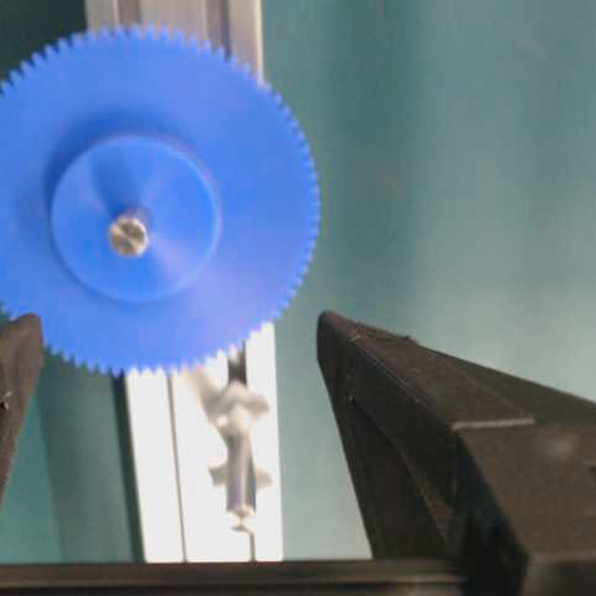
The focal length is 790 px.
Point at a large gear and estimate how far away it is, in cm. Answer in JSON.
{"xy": [139, 196], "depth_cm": 24.8}
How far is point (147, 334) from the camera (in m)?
0.27
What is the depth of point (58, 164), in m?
0.25
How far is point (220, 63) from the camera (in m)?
0.24
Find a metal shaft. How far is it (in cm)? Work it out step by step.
Location: (127, 235)
Opposite edges: (129, 214), (129, 256)
Span in the image = 256 - 214 = 42 px
Actual span ≈ 1.3 cm
Distance = focal length * actual span / span in the image = 790 * 1.3 / 42 = 24.5 cm
